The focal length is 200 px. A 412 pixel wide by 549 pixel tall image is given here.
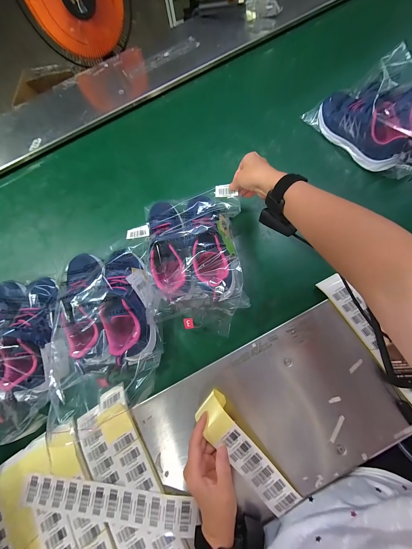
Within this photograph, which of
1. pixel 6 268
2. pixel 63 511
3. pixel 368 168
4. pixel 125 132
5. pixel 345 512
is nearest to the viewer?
pixel 345 512

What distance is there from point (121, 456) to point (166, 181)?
61.6 cm

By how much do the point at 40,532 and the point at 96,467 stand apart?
12.1cm

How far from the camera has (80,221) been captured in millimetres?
536

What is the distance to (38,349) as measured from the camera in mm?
392

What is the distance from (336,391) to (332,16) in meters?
1.07

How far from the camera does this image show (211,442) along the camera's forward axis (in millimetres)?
318

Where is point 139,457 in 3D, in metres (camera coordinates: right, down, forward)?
(-0.118, 0.326, 0.353)

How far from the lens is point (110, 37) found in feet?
2.26

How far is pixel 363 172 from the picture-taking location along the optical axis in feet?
1.60

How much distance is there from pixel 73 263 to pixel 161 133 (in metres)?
0.44

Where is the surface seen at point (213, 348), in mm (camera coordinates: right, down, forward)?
(15, 158, 421)

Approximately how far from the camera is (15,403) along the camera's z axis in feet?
1.19

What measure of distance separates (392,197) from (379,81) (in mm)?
265

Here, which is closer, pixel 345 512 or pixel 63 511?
pixel 345 512

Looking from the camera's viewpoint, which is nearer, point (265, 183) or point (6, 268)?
point (265, 183)

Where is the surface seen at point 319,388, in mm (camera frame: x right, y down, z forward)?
(269, 271, 471)

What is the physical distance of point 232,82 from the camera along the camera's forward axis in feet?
2.02

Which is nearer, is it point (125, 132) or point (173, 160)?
point (173, 160)

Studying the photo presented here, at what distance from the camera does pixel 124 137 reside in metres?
0.59

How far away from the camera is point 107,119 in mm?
617

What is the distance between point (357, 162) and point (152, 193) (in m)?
0.53

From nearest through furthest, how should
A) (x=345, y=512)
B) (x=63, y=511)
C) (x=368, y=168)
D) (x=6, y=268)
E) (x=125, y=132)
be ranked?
(x=345, y=512)
(x=63, y=511)
(x=368, y=168)
(x=6, y=268)
(x=125, y=132)
